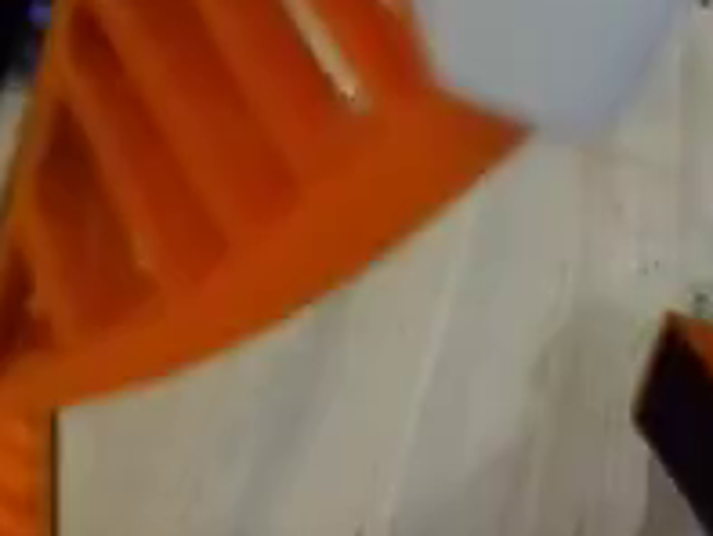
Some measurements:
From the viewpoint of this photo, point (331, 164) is 118 millimetres away.
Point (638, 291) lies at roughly 556 millimetres from the camera.
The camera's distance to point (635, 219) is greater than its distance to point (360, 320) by 107 millimetres.
